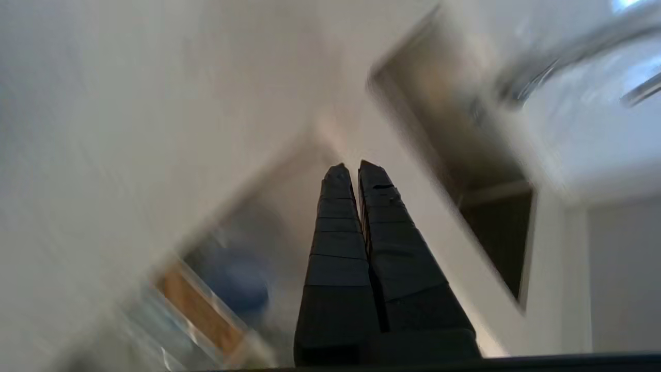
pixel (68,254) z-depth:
19.2cm
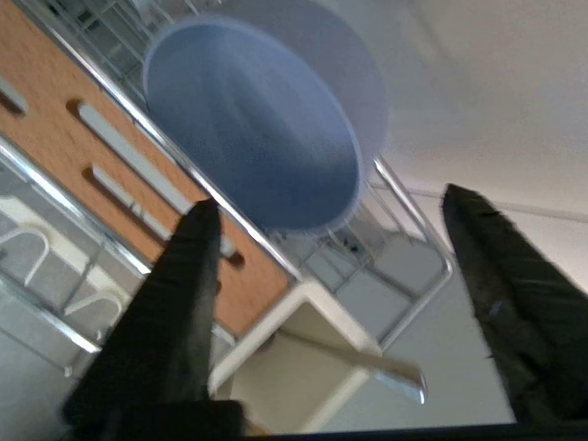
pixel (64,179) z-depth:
18.7cm
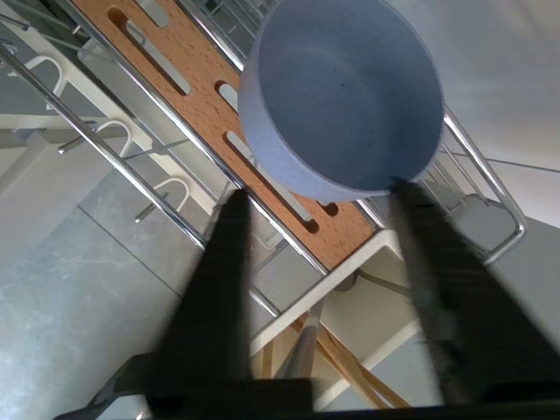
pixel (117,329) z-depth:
91.3cm
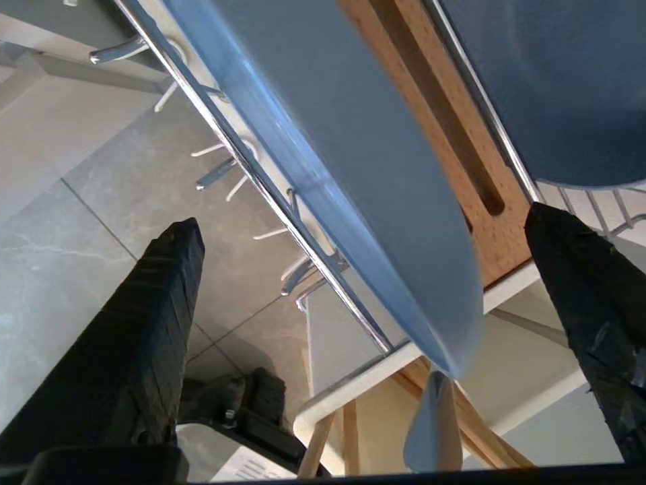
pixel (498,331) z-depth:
23.3cm
